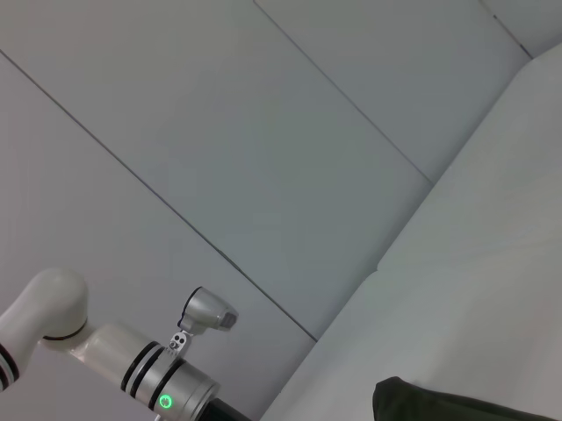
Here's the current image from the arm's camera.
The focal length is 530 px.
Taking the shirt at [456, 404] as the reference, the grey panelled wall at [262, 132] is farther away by 0.469 m.
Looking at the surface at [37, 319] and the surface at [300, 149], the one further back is the surface at [300, 149].
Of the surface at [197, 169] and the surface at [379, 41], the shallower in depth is the surface at [197, 169].
